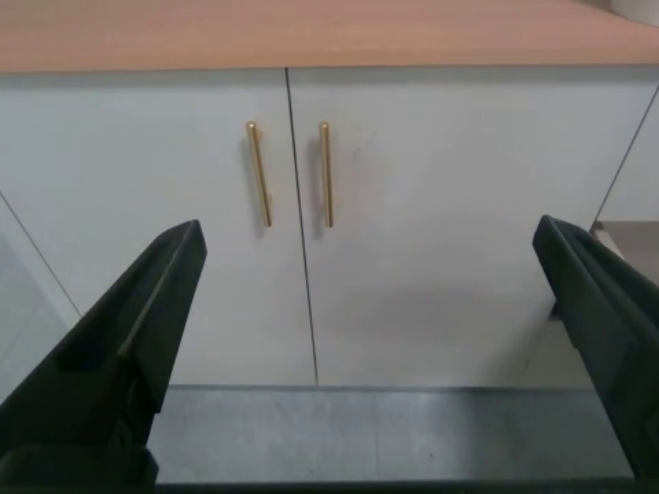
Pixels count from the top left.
Taking depth into account, the point at (151, 100) and the point at (61, 209) are 24 cm apart.
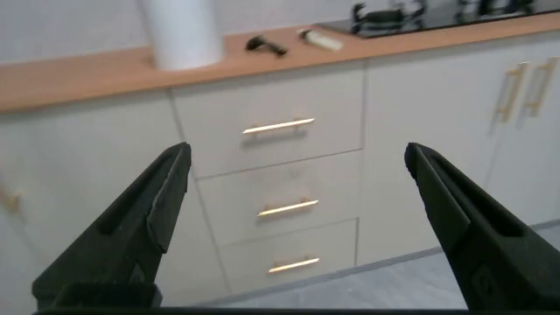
Taking depth into account, the point at (82, 181) and the point at (281, 293) are 71 cm apart.
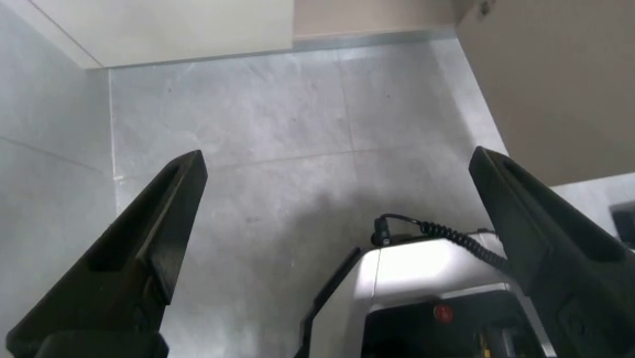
Taking depth into account, the point at (422, 176) and the point at (190, 132) are 57 cm apart.
